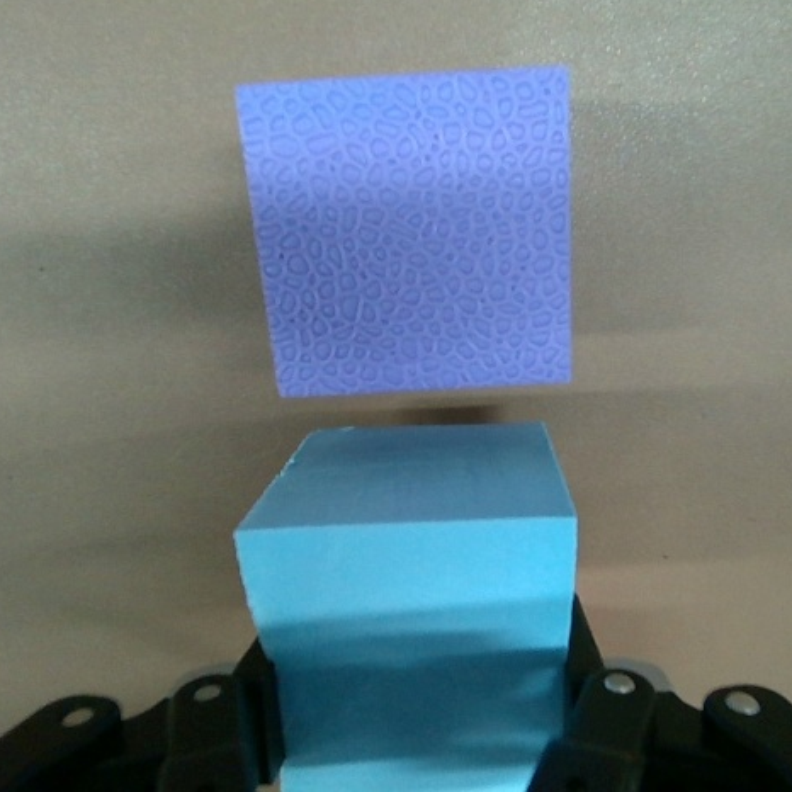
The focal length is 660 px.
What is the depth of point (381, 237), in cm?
12.3
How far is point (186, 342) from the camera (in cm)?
19.2
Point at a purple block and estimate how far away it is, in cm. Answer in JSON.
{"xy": [408, 226], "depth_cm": 12.2}
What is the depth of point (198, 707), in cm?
10.9
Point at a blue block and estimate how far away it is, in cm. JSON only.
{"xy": [410, 607], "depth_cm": 12.3}
